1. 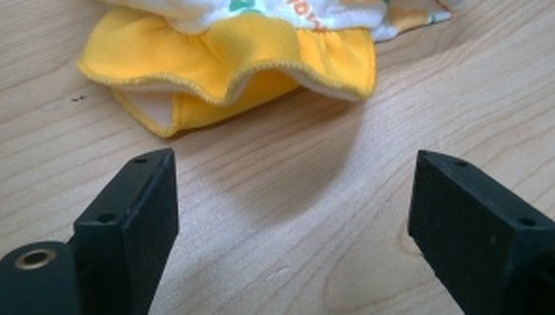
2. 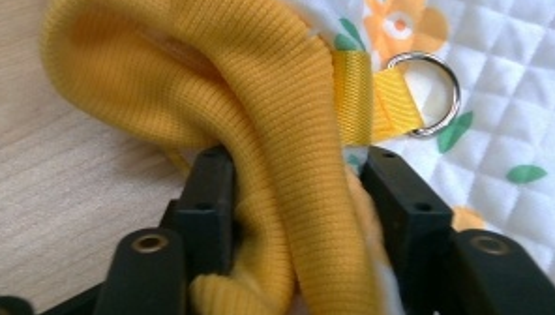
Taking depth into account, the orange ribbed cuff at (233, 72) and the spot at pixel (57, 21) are 34 millimeters apart.
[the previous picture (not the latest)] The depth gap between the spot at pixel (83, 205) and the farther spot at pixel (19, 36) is 37 millimeters.
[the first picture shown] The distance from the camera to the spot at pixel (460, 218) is 81 millimeters.
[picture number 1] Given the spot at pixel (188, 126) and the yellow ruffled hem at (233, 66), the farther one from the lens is the spot at pixel (188, 126).
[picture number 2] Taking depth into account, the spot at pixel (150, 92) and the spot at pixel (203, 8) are 22 millimeters apart.
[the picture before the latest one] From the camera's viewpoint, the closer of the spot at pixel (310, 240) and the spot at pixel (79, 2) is the spot at pixel (310, 240).
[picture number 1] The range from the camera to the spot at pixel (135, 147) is 137 millimeters.
